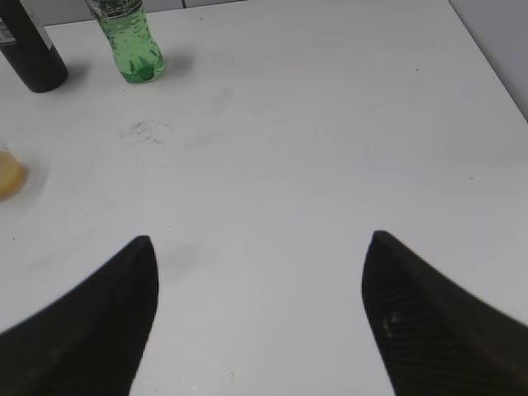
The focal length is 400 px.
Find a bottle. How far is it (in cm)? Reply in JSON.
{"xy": [26, 44], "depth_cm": 50.0}
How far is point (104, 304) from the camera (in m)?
0.082
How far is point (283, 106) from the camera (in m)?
0.489
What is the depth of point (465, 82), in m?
0.483
